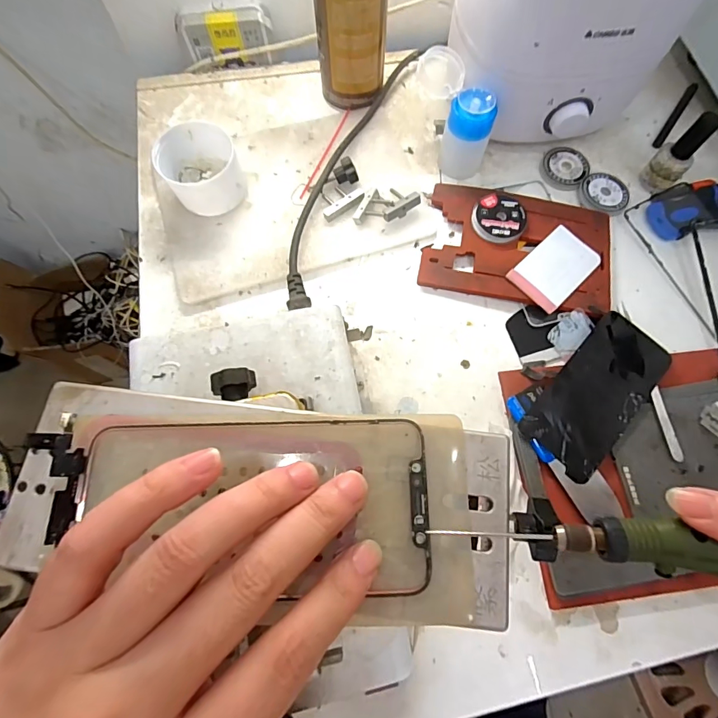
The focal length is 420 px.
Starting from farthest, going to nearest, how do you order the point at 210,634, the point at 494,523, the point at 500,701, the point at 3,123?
1. the point at 3,123
2. the point at 500,701
3. the point at 494,523
4. the point at 210,634

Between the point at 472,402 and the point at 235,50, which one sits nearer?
the point at 472,402

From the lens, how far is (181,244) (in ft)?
1.253

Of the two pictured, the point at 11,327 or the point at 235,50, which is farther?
the point at 11,327

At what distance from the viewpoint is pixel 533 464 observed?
0.321 metres

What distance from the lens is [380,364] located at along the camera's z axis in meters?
0.357

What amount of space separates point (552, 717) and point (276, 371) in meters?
1.064

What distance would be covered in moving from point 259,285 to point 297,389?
5.69 inches

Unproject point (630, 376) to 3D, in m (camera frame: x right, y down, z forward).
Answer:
(0.220, 0.013, 0.333)

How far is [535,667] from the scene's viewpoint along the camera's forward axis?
0.294 metres

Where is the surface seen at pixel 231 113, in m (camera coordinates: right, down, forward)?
(-0.131, -0.257, 0.430)

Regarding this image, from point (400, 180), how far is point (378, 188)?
0.088 feet

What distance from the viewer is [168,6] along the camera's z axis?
15.88 inches

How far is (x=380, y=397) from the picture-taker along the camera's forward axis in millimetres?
348

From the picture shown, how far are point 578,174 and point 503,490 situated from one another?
1.177 ft

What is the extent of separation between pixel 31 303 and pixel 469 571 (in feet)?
3.836

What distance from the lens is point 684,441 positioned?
319mm

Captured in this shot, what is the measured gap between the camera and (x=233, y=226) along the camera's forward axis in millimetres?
384

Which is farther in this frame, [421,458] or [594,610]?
[594,610]

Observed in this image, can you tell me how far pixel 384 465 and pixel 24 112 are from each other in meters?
0.846

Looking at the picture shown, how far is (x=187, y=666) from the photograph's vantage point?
12.6cm

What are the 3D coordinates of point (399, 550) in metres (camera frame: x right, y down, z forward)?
(0.017, 0.076, 0.175)

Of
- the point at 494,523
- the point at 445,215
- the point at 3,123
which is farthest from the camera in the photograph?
the point at 3,123
